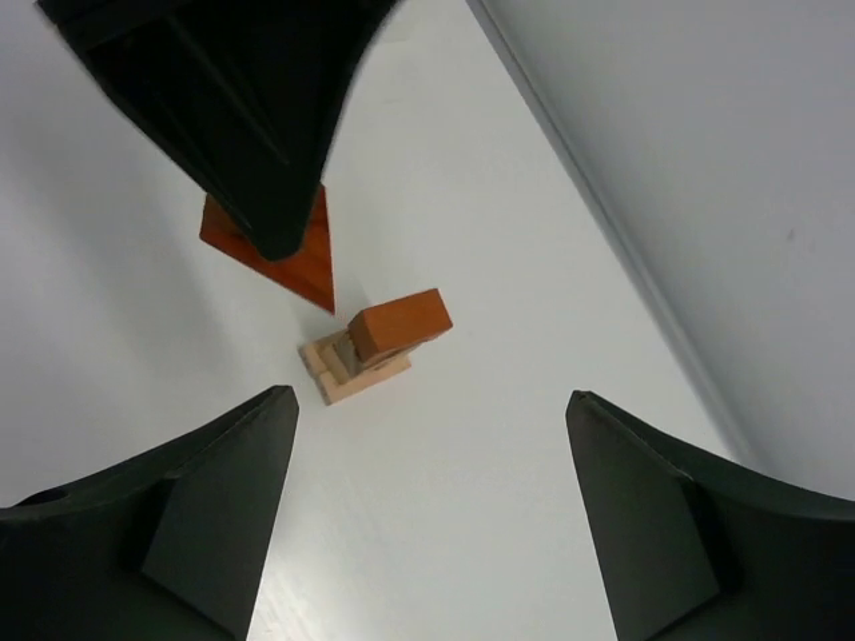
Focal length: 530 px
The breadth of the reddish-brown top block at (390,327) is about 3.2 cm.
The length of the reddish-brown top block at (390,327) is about 6.4 cm.
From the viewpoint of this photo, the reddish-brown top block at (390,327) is 33.0 cm away.
